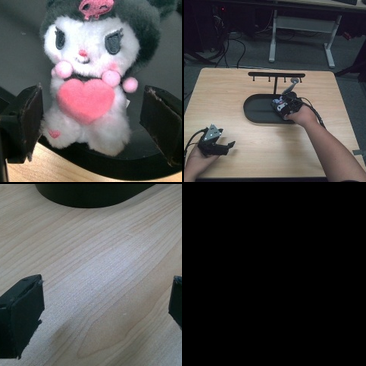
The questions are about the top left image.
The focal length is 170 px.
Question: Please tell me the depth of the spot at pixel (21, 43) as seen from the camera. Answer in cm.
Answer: 13.5 cm

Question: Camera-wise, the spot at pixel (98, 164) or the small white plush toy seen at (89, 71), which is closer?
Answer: the small white plush toy seen at (89, 71)

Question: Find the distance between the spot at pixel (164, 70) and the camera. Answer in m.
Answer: 0.143 m

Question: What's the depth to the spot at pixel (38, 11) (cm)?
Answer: 13.5 cm

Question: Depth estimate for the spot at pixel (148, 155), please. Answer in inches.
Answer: 5.6 in

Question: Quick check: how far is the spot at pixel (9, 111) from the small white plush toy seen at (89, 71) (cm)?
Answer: 5.6 cm

